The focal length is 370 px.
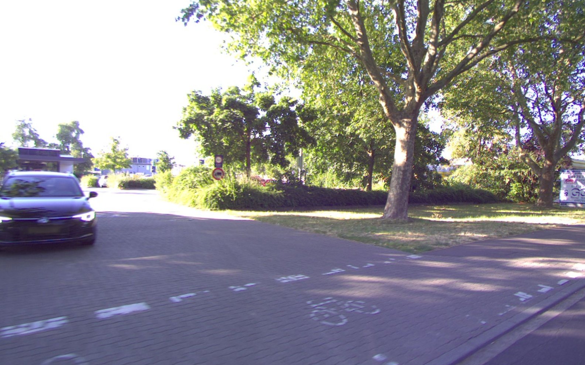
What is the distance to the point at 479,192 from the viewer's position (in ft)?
102

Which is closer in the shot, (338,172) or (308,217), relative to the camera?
(308,217)

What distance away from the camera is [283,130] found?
18500mm

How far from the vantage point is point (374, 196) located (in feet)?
75.2

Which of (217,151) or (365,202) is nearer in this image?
(217,151)

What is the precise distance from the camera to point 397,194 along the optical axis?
1418 centimetres

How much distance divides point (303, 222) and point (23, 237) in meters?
7.61

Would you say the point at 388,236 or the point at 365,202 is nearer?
the point at 388,236

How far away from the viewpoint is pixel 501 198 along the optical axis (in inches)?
1282

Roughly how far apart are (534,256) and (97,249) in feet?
29.1

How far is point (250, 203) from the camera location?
17.8 meters

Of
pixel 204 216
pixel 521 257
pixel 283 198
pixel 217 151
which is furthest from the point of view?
pixel 217 151

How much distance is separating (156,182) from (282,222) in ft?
41.4

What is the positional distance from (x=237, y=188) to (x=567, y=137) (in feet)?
95.3

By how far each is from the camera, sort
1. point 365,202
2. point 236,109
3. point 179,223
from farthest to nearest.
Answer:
point 365,202
point 236,109
point 179,223

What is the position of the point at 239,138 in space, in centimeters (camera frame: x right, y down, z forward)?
(-299, -237, 2084)

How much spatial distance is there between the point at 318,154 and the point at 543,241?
16.1 meters

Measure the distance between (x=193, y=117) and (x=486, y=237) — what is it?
13276 millimetres

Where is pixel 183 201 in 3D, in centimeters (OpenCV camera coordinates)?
(-559, 93, 1906)

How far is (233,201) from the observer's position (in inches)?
684

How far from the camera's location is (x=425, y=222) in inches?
526

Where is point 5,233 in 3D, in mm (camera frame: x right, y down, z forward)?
(-4949, 856, 6557)

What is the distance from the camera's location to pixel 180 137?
19.8 metres
